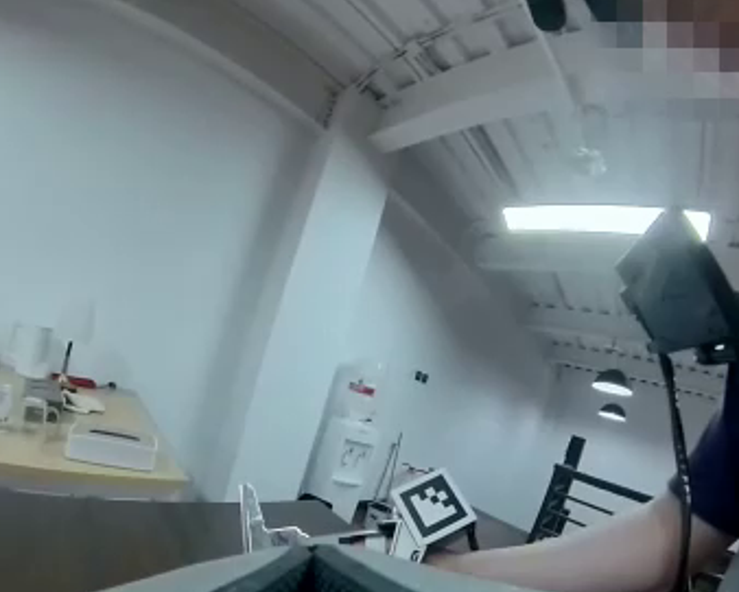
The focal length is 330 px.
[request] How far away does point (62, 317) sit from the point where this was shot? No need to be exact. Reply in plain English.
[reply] Point (62, 317) lies at roughly 94 centimetres from the camera.
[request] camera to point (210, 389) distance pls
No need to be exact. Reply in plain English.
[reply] From where the picture was taken, point (210, 389) is about 164 centimetres away.
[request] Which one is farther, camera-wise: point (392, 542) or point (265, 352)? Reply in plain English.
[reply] Checking point (392, 542) against point (265, 352), the farther from the camera turns out to be point (265, 352).
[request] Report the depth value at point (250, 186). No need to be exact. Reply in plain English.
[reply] The photo places point (250, 186) at a depth of 185 centimetres.
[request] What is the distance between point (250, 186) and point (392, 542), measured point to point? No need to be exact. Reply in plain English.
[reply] The distance from point (250, 186) to point (392, 542) is 194 centimetres.
